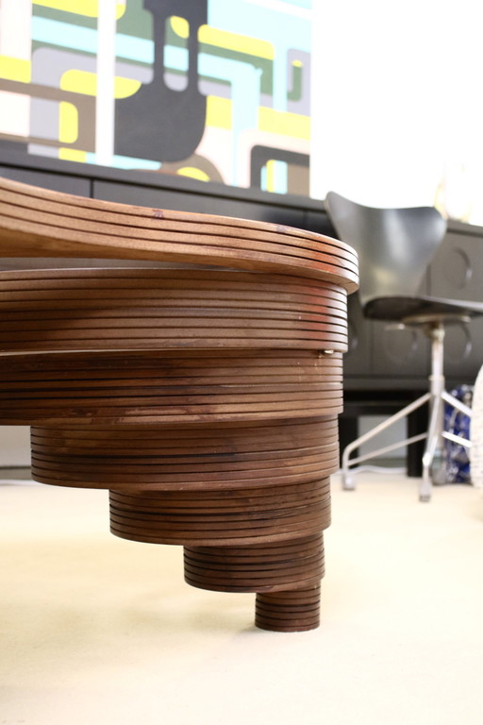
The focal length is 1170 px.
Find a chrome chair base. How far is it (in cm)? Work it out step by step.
Location: (404, 413)
Endpoints: (351, 490), (443, 326)
Size in the image = √((443 − 351)² + (490 − 326)²) = 188 px
Actual size ≈ 43.6 cm
Distance from the camera = focal length × actual size ÷ size in the image = 1170 × 43.6 ÷ 188 = 271.3 cm
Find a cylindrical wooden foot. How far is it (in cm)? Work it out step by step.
Location: (289, 610)
Endpoints: (255, 615), (319, 605)
Size in the image = √((319 − 255)² + (615 − 605)²) = 65 px
Actual size ≈ 9.1 cm
Distance from the camera = focal length × actual size ÷ size in the image = 1170 × 9.1 ÷ 65 = 163.8 cm
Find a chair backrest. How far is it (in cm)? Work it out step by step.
Location: (388, 244)
Endpoints: (325, 201), (425, 270)
Size in the image = √((425 − 325)² + (270 − 201)²) = 121 px
Actual size ≈ 29.6 cm
Distance from the camera = focal length × actual size ÷ size in the image = 1170 × 29.6 ÷ 121 = 286.2 cm
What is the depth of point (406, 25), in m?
3.460
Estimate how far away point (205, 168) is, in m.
3.090
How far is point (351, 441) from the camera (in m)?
3.033
